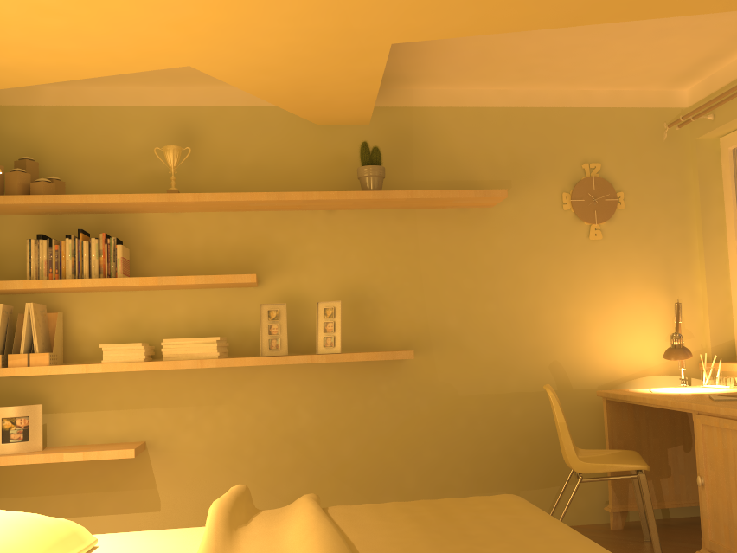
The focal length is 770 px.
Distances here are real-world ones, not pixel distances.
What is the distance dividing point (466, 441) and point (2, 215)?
2.64m

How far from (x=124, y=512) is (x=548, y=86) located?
3164mm

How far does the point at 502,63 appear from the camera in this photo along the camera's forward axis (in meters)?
3.87

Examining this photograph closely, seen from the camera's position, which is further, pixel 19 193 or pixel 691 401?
pixel 19 193

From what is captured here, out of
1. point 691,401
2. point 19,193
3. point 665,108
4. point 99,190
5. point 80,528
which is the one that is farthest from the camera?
point 665,108

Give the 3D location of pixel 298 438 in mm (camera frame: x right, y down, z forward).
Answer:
(-363, 835, 3963)

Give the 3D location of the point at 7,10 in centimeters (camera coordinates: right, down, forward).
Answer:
(-119, -87, 256)

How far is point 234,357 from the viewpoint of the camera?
386 cm

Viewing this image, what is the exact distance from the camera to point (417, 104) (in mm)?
4203

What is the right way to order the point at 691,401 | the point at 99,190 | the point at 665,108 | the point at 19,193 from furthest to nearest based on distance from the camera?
the point at 665,108 > the point at 99,190 > the point at 19,193 > the point at 691,401

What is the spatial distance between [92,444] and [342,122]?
2.05m

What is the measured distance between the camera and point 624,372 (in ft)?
13.8

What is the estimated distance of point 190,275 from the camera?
3.98 m

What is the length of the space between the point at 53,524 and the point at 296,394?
1.73 meters

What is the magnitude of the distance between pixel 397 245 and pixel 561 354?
3.54 feet

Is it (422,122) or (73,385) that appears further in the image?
(422,122)

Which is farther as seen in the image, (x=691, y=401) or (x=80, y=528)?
(x=691, y=401)

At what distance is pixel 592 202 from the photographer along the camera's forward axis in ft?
13.9

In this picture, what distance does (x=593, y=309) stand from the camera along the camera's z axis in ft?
13.8

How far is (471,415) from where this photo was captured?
4077 millimetres

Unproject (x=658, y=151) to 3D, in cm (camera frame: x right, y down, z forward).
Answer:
(165, -71, 434)

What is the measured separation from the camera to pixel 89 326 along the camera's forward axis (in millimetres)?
3899

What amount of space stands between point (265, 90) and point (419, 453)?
6.55 feet
